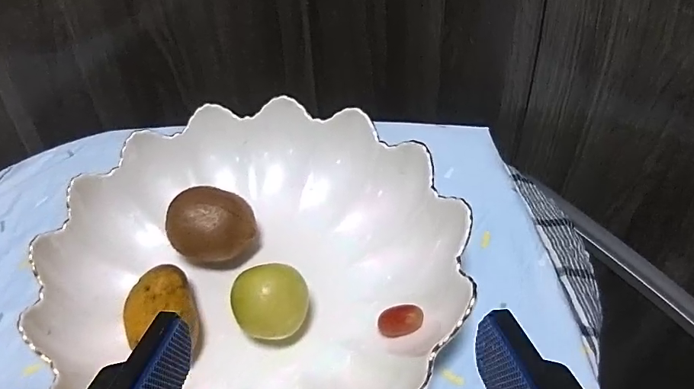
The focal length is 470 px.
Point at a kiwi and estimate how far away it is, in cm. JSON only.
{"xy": [212, 228], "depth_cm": 30.4}
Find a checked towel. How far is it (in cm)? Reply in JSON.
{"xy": [563, 246], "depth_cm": 32.8}
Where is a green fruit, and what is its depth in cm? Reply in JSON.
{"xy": [269, 301], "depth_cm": 26.1}
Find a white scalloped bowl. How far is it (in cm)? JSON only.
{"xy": [372, 200], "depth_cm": 34.0}
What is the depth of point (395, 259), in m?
0.312
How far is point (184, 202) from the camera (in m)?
0.308
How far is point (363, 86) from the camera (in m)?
0.633
